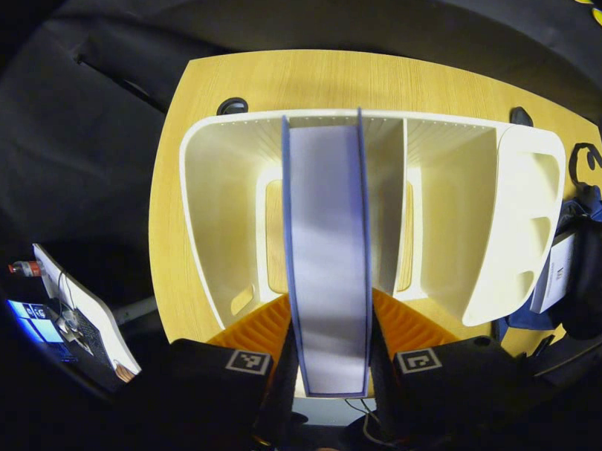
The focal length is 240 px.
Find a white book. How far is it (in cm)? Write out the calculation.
Position in the image: (323, 148)
Edge pixels: (286, 259), (368, 255)
Size in pixels = √((368 − 286)² + (259 − 255)²) = 82 px
Physical size ≈ 3.9 cm
Depth = focal length × physical size / size in pixels = 240 × 3.9 / 82 = 11.4 cm
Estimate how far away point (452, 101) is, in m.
0.347
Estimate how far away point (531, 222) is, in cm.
17.7
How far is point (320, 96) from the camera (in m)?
0.343
